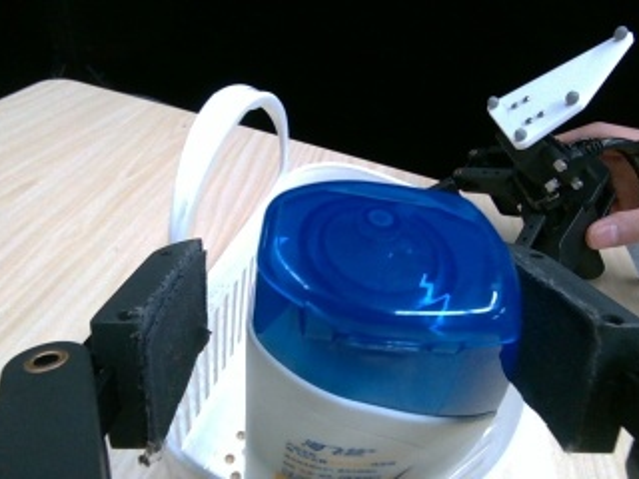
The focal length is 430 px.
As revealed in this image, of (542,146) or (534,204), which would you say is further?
(534,204)

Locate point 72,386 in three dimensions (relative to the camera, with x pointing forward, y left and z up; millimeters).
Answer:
(57, 33, -20)

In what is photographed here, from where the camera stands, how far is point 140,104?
1.416 ft

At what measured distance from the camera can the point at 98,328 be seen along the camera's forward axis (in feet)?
0.212

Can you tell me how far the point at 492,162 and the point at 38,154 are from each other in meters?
0.362

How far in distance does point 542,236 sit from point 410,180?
5.74 inches

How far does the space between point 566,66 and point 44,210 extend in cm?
35.3

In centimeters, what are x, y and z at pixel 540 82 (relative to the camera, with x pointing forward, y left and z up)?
(26.9, -13.6, 9.7)

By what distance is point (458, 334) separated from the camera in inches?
2.67

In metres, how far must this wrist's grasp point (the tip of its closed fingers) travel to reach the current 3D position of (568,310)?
0.052

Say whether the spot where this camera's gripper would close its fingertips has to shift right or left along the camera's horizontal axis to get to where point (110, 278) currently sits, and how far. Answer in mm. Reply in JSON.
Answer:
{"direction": "left", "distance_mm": 135}

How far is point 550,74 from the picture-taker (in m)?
0.268

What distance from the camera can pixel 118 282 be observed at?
261mm

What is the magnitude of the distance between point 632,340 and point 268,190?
311 mm

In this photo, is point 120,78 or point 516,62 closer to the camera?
point 516,62

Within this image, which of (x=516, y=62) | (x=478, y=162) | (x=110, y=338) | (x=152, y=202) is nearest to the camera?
(x=110, y=338)

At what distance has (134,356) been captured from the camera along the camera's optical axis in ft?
0.217

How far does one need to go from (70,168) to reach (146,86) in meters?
1.147

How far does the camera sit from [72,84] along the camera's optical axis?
1.432 ft

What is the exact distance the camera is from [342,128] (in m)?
1.157

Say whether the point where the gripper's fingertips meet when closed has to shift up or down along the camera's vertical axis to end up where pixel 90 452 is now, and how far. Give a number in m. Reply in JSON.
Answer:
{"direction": "down", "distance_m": 0.017}

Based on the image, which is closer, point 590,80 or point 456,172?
point 590,80

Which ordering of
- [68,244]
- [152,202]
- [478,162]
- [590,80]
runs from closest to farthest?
1. [590,80]
2. [68,244]
3. [152,202]
4. [478,162]

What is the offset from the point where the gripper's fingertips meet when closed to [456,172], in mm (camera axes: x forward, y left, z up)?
(240, -104, 60)

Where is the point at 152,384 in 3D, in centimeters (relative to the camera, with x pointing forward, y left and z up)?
(6.9, 2.7, -2.4)

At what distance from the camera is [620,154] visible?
0.972 ft

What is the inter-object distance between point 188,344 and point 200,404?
0.131 m
